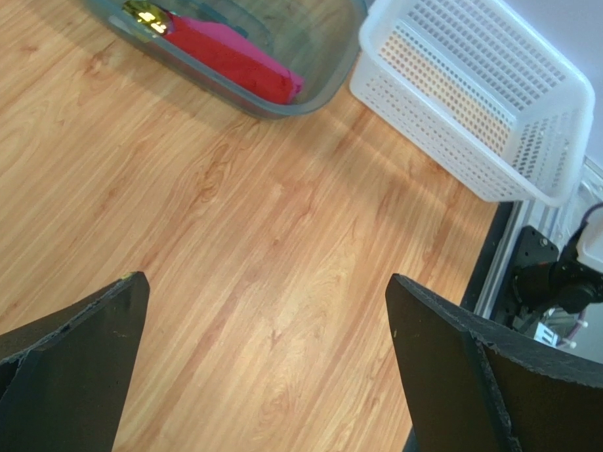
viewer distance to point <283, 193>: 21.0 in.
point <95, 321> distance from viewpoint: 3.9 in.
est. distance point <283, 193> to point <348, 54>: 7.4 in.
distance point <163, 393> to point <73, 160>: 10.4 in.
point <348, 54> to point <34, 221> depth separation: 4.8 in.
